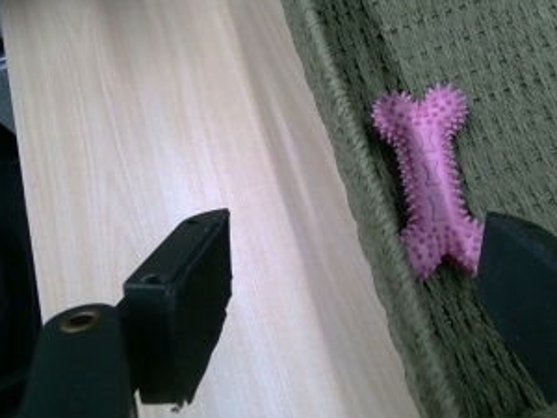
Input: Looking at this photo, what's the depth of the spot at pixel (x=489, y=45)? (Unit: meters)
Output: 0.263 m
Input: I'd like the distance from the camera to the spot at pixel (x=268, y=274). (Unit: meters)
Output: 0.265 m
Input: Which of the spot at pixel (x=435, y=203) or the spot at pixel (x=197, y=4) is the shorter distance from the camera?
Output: the spot at pixel (x=435, y=203)
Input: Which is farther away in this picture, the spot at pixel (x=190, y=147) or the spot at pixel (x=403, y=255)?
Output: the spot at pixel (x=190, y=147)
